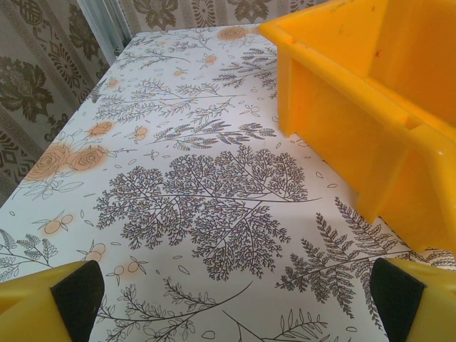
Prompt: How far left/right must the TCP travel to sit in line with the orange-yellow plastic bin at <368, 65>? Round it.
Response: 12 cm to the right

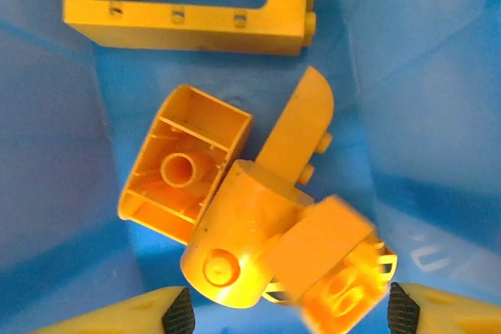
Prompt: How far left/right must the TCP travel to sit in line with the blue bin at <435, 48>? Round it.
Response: 4 cm to the right

